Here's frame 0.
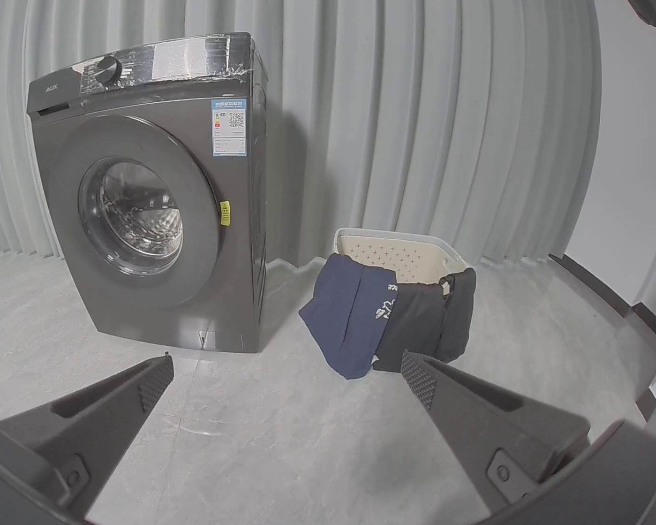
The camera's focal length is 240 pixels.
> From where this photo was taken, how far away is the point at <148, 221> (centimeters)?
approx. 53.1cm
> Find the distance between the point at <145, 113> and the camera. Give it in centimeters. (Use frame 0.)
approx. 33.1cm
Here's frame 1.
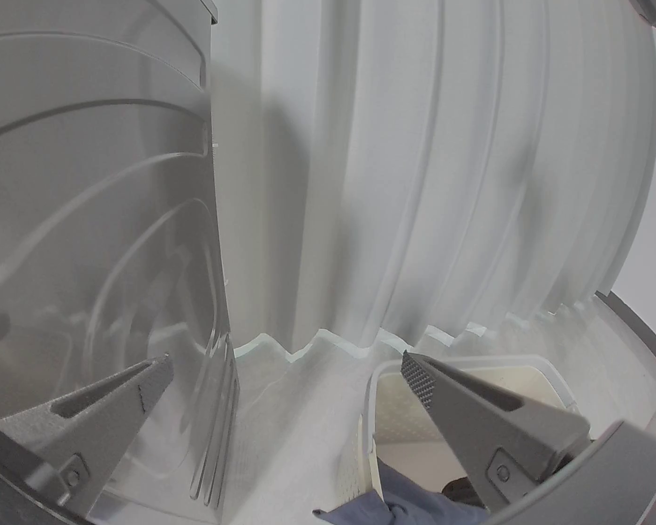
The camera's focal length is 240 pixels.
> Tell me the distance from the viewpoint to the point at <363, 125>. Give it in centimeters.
approx. 50.7cm
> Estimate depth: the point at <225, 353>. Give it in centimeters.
approx. 43.4cm
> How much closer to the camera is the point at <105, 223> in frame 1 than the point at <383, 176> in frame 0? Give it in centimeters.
95.7cm
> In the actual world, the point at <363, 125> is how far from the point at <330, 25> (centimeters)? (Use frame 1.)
approx. 22.7cm
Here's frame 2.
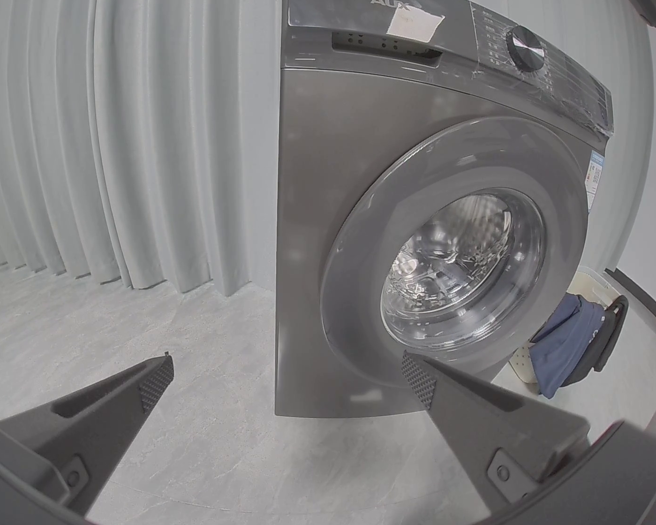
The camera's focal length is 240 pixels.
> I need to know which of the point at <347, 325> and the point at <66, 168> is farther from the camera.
the point at <66, 168>
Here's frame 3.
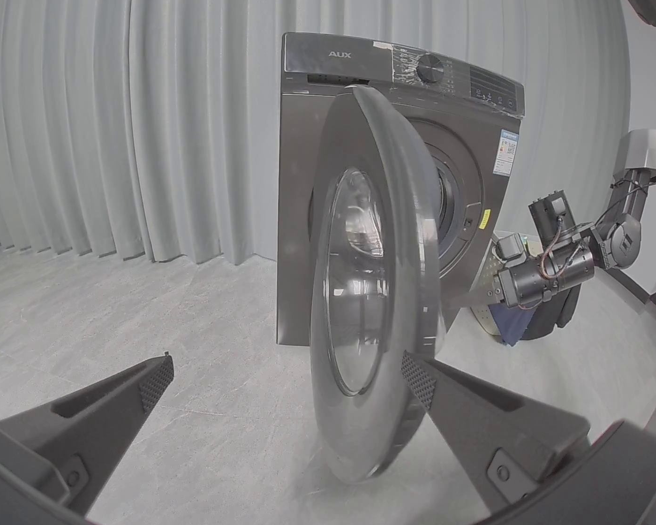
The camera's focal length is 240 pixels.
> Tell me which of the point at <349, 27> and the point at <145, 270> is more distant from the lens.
the point at <145, 270>
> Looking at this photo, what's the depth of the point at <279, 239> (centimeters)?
approx. 55.9cm
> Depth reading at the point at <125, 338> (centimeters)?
approx. 64.9cm
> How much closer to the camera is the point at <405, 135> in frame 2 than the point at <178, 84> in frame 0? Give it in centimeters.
7.0cm
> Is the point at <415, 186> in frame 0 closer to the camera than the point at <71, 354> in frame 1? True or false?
false
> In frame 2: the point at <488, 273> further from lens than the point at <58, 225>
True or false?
false
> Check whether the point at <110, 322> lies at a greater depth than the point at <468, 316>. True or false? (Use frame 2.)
true
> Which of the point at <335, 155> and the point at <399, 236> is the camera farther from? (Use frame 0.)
the point at <335, 155>
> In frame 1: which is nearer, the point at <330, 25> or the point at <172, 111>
the point at <172, 111>
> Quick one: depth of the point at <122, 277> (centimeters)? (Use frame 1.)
approx. 12.1cm
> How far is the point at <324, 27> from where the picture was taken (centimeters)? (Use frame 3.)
approx. 66.2cm
